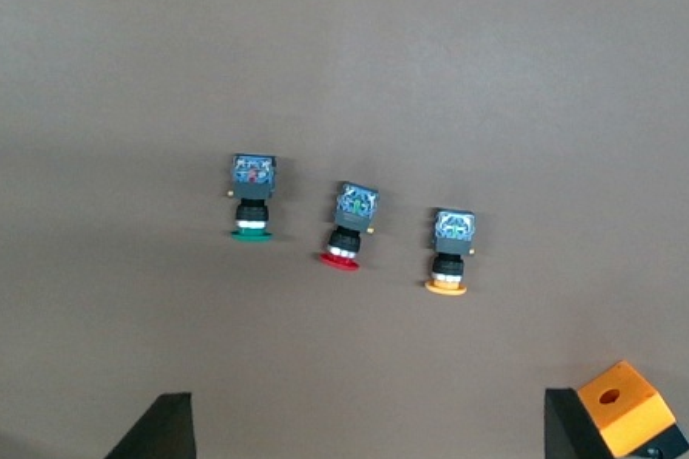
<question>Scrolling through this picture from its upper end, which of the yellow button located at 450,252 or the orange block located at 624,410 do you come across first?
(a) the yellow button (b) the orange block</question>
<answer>a</answer>
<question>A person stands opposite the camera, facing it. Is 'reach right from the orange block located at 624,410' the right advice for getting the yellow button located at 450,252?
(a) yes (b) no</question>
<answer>a</answer>
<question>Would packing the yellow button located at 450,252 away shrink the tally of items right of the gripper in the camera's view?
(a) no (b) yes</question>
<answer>b</answer>
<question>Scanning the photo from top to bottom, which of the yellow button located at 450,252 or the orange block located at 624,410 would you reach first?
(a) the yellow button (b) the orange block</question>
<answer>a</answer>
